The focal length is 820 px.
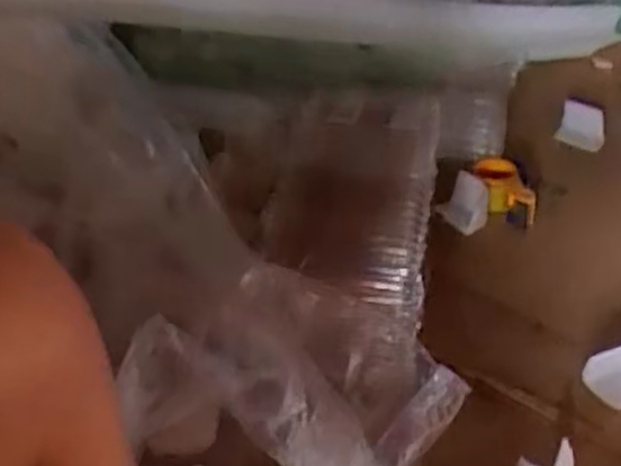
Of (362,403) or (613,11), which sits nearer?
(362,403)

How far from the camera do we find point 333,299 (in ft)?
3.202

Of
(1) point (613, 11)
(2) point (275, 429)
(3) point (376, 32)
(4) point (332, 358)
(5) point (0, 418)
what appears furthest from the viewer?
(1) point (613, 11)

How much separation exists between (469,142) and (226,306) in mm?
583

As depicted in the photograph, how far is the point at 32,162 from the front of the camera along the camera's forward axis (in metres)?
1.222

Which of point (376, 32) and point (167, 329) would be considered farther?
point (376, 32)

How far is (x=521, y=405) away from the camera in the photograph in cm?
104.4

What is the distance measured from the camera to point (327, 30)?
127.4 centimetres

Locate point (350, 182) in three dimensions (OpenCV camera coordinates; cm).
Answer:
(5.9, -7.1, 117.7)

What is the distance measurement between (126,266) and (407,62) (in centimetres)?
66.9

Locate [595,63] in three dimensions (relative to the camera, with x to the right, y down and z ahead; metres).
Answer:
(0.597, -0.356, 1.672)

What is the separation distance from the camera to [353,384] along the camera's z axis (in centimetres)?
99.9

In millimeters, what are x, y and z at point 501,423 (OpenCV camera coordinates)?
(242, 242, 1008)

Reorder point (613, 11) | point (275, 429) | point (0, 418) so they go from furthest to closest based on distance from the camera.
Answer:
1. point (613, 11)
2. point (275, 429)
3. point (0, 418)

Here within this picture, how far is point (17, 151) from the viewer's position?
4.020 ft

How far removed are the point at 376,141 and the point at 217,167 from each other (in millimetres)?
285

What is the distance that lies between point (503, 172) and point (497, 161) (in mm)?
24

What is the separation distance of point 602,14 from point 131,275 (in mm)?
1107

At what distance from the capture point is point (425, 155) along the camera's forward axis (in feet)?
3.479

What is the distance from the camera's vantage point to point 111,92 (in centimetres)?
112.0

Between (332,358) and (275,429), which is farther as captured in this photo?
(332,358)

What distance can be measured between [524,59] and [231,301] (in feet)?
2.914

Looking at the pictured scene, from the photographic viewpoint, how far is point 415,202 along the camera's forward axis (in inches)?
43.42
